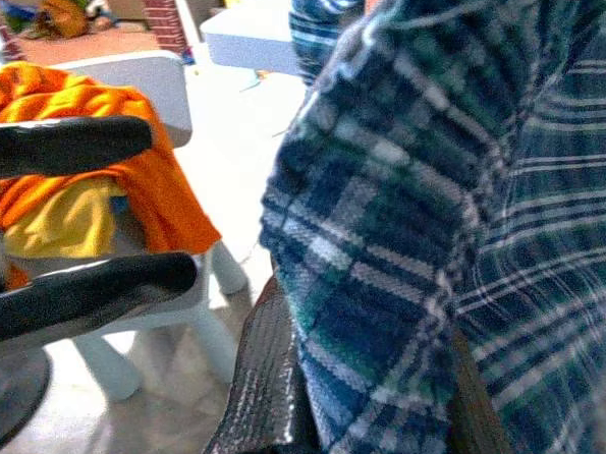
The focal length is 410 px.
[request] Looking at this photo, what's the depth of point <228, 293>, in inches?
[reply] ~42.6 in.
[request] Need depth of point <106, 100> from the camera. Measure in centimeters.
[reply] ~57.8 cm.
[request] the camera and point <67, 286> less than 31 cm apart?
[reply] Yes.
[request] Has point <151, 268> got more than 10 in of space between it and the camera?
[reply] No.
